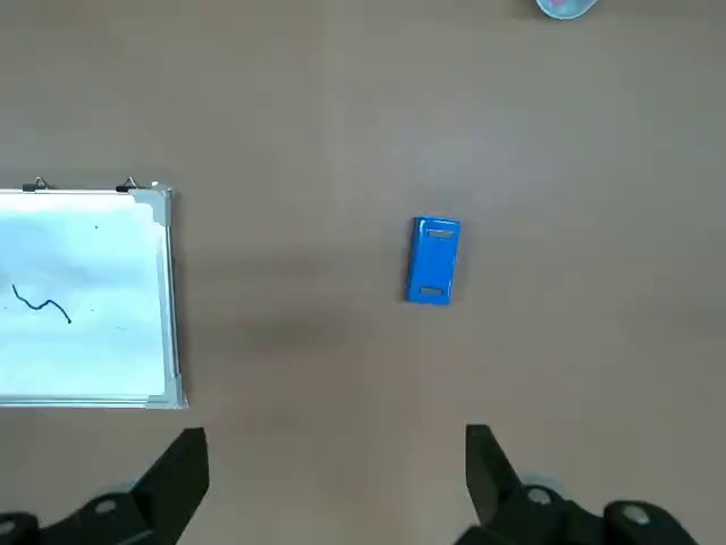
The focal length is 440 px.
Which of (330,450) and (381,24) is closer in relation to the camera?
(381,24)

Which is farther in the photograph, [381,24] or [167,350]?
[167,350]

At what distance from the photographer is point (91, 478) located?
2.077ft

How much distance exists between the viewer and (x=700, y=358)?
0.602m

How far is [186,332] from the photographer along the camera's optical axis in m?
0.598

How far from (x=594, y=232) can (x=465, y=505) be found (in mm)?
428

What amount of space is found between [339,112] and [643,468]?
65.3cm

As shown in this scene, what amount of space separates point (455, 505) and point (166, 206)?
22.82 inches

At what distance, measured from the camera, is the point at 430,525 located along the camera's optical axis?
644 millimetres

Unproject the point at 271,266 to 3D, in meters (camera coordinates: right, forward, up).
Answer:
(-0.123, 0.582, 0.011)

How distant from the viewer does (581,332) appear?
59.6 cm

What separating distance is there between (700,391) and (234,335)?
65.2 cm

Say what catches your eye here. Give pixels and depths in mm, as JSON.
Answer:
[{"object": "blue eraser", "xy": [433, 261], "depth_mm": 546}]

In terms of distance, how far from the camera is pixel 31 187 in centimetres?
55.6

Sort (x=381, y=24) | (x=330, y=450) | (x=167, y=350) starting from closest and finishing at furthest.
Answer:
(x=381, y=24) → (x=167, y=350) → (x=330, y=450)

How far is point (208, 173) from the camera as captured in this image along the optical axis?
563mm

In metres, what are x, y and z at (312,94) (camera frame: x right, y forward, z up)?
(-0.065, 0.547, 0.224)

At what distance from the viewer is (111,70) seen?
0.543m
